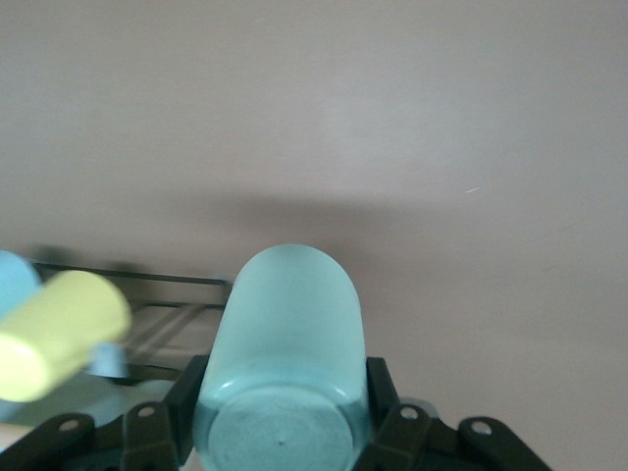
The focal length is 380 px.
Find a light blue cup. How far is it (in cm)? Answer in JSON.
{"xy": [282, 406], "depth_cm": 12.1}
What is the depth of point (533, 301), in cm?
37.6
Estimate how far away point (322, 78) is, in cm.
35.1
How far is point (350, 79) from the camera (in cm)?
34.9
